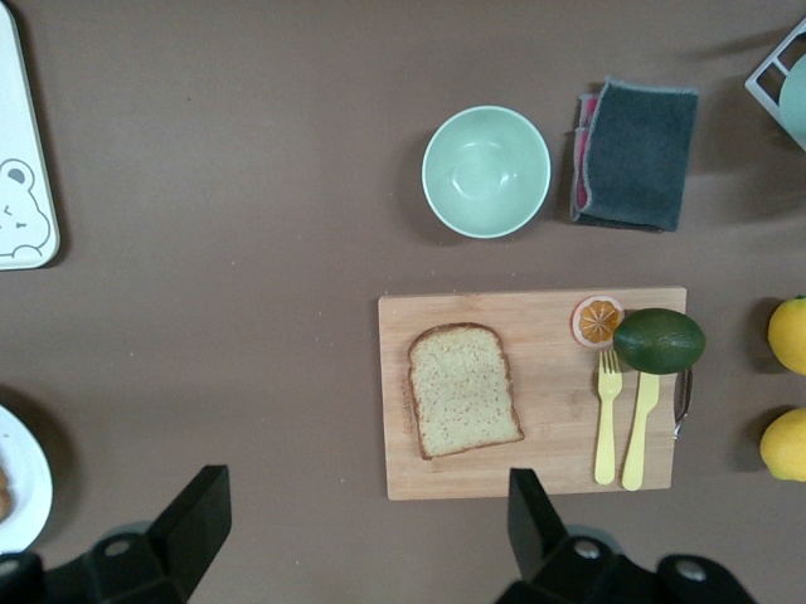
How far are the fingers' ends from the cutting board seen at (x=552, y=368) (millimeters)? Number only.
406
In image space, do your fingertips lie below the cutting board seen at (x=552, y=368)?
yes
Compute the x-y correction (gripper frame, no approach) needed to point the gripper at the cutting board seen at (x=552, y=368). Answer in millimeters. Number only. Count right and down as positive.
(174, 53)
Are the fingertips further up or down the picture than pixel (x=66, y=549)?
up
